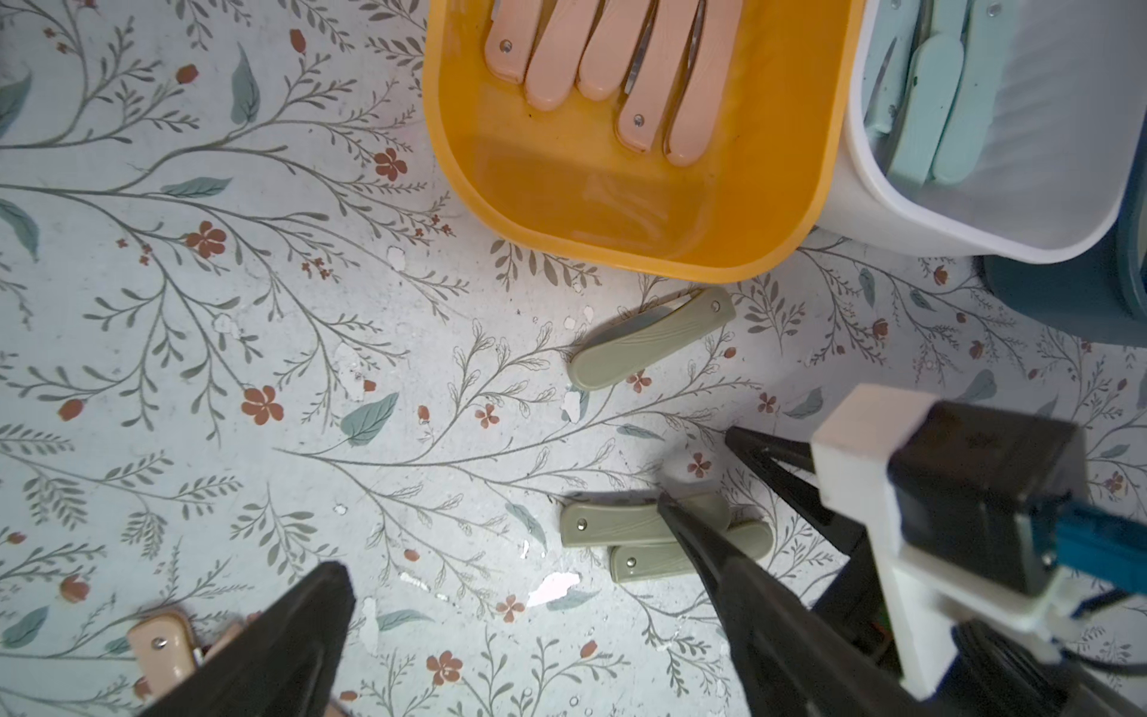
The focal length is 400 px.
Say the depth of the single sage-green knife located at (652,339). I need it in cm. It's roughly 22 cm from the lens.
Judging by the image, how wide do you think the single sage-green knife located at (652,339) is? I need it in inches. About 1 in, judging by the image.
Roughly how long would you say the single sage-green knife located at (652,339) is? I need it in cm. That's around 10 cm.
